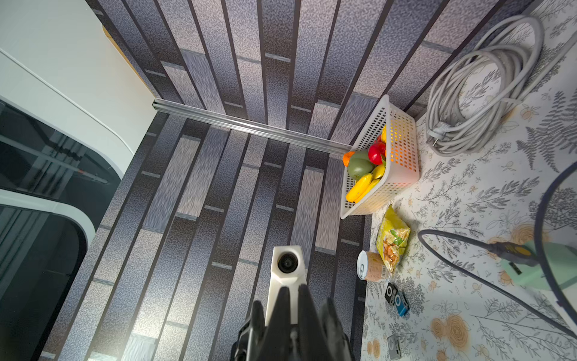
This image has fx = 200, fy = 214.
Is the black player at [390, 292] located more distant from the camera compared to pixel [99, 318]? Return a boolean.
false
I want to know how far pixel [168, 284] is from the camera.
0.679 meters
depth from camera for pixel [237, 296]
0.686 meters
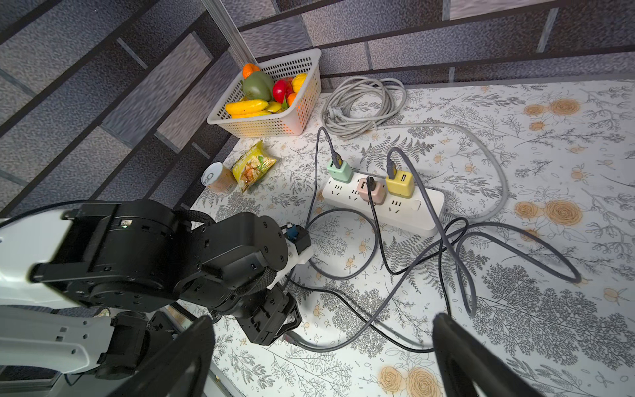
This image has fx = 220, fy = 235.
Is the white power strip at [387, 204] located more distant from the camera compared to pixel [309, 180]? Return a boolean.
false
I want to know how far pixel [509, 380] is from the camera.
0.062 meters
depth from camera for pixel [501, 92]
0.460 meters
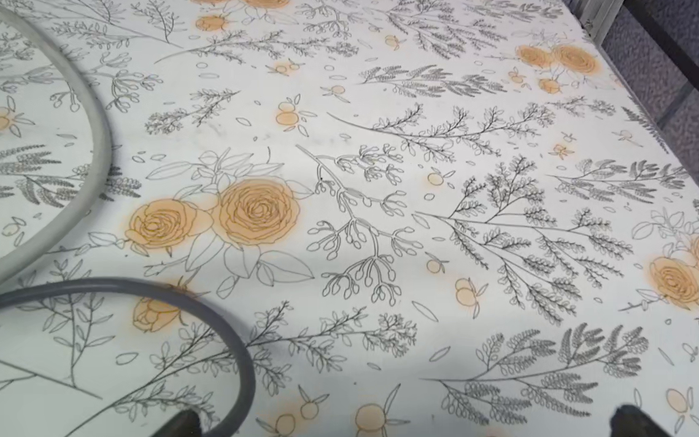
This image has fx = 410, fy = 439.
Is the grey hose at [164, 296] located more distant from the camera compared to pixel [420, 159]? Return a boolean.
false
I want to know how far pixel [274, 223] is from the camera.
0.205 meters
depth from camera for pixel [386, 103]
0.266 meters
